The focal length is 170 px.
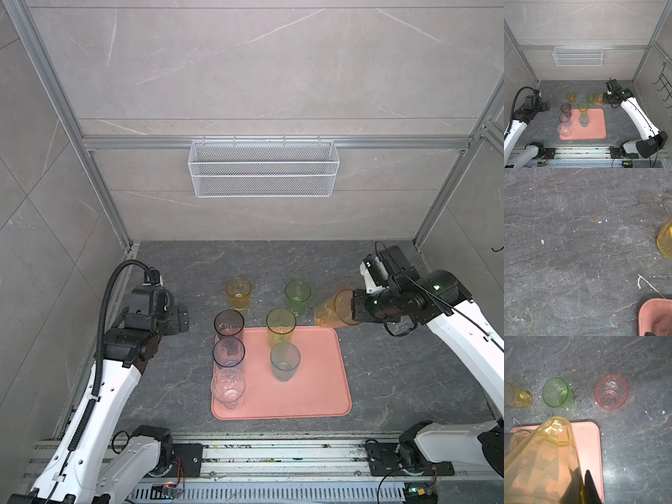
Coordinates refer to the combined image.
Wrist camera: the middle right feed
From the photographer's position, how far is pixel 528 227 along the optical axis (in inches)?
13.83

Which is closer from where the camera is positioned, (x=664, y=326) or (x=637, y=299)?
(x=664, y=326)

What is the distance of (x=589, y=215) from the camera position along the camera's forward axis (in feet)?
1.217

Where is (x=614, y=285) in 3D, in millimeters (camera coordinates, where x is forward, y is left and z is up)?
(326, -47, -60)

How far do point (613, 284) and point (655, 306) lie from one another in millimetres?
77

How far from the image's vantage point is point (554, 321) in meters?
0.295

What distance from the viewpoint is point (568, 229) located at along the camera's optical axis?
35.6 centimetres

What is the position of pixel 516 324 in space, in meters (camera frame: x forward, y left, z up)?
(0.287, 0.133, -0.125)

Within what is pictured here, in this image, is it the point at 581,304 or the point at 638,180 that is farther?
the point at 638,180

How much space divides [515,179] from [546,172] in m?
0.079

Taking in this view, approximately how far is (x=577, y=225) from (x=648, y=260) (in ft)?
0.510

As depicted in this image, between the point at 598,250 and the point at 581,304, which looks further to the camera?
the point at 598,250

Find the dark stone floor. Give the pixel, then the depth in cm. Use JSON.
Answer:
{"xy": [555, 238], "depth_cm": 34.7}

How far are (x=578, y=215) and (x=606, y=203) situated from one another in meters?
0.068

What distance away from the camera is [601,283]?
0.325m

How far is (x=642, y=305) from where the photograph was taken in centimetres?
30.7

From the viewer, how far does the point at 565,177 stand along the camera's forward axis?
0.401 meters

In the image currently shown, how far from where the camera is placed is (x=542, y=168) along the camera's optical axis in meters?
0.406
